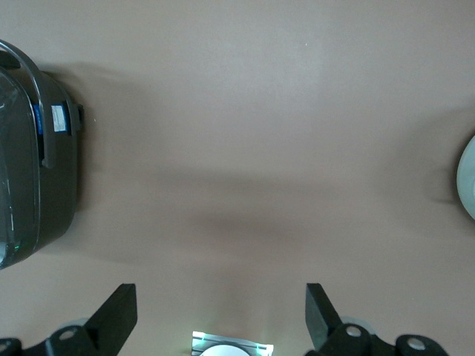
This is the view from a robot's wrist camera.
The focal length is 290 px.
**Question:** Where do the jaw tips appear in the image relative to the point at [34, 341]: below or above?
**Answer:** Above.

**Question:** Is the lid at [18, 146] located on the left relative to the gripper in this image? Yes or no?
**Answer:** Yes.

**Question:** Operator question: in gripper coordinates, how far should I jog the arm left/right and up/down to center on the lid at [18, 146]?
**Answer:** Left by 32.5 centimeters, up by 9.1 centimeters.

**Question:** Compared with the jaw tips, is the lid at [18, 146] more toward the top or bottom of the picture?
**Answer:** Top.

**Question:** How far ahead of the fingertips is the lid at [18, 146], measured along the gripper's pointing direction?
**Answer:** About 27.6 centimeters.

